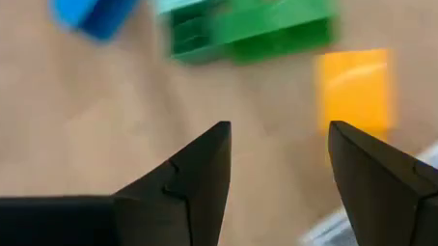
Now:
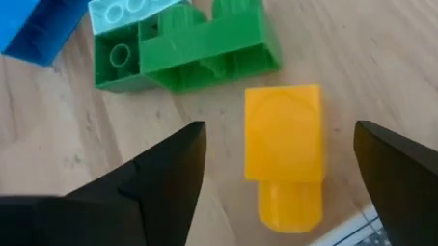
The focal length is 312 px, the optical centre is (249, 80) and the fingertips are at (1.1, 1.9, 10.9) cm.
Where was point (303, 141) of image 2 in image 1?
[372, 98]
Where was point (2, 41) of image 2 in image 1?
[73, 17]
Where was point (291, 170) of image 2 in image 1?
[367, 119]
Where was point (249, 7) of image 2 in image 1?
out of view
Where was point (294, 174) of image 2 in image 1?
[370, 122]
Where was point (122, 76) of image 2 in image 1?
[196, 47]
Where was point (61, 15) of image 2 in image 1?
out of view
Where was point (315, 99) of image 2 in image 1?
[384, 61]
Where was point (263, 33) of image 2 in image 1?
[329, 7]
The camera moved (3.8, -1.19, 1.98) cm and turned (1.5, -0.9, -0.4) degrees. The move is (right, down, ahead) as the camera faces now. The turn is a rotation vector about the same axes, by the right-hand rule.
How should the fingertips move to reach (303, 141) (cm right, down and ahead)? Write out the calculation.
Match in image 1: (372, 98)
Lens distortion: small
With the camera's turn undone = (372, 98) rotated by (-1.5, 0.9, 0.4) degrees = (378, 107)
Parallax in x = 378 - 303 = 75 px
Pixels from centre = 378 - 249 = 129 px
Depth = (focal length × move right - pixels from centre × move ahead) / parallax = (312 × 3.8 - 129 × 1.98) / 75 = (1185.6 - 255.42) / 75 = 930.18 / 75 = 12.4 cm
Right of the camera = (x - centre x) × depth / focal length = (303 - 249) × 12.4 / 312 = 2.1 cm
Down from the camera = (y - centre y) × depth / focal length = (141 - 80) × 12.4 / 312 = 2.4 cm
From the fingertips = (right, down, depth) - fingertips = (2.1, 2.4, 12.4) - (1.1, 1.9, 10.9) = (1.0, 0.5, 1.5) cm
Between the fingers? maybe
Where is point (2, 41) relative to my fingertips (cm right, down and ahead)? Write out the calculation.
Match in image 1: (73, 17)
Lens distortion: small
With the camera's turn undone = (73, 17) rotated by (-1.5, 0.9, 0.4) degrees = (81, 25)
Parallax in x = 81 - 2 = 79 px
Pixels from centre = 81 - 249 = -168 px
Depth = (focal length × move right - pixels from centre × move ahead) / parallax = (312 × 3.8 - (-168) × 1.98) / 79 = (1185.6 - (-332.64)) / 79 = 1518.24 / 79 = 19.2 cm
Right of the camera ≈ -15.4 cm
Down from the camera ≈ -2.4 cm
From the fingertips = (right, down, depth) - fingertips = (-15.4, -2.4, 19.2) - (1.1, 1.9, 10.9) = (-16.5, -4.3, 8.3) cm
Between the fingers? no
